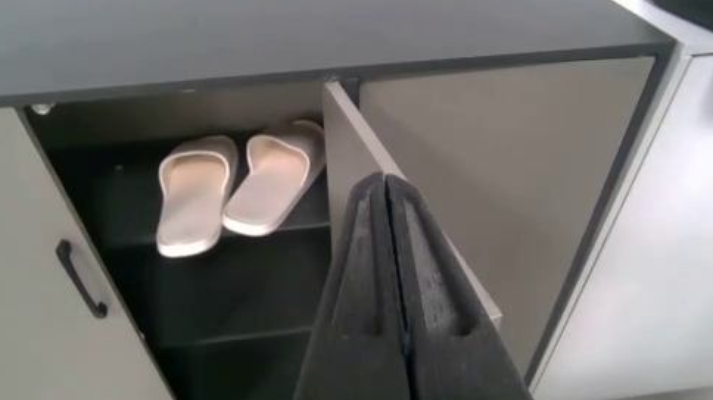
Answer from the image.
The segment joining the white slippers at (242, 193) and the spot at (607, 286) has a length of 41.1 cm.
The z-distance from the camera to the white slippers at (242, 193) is 48.9 cm.
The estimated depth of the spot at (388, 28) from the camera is 36.7 cm.
